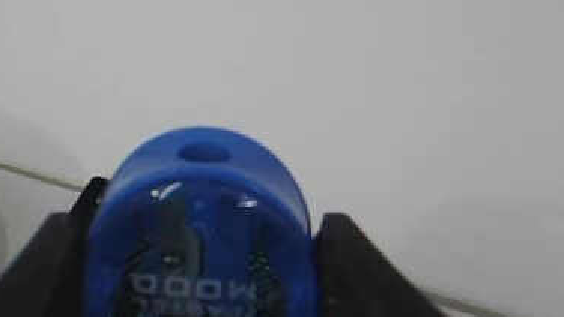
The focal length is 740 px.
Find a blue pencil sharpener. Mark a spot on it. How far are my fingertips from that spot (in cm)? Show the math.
Where the fingertips would meet: at (192, 233), depth ≈ 12.1 cm
Blue pencil sharpener: at (202, 284), depth ≈ 10.4 cm
Ahead = object depth - fingertip depth = 10.4 - 12.1 = -1.7 cm
Right of the fingertips ≈ 0.2 cm
Down from the fingertips ≈ 0.4 cm
Straight-line distance = √(ahead² + right² + down²) = √((-1.7)² + 0.2² + 0.4²) = 1.8 cm
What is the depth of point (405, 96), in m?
0.367
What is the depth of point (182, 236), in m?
0.104
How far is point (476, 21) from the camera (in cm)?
40.5
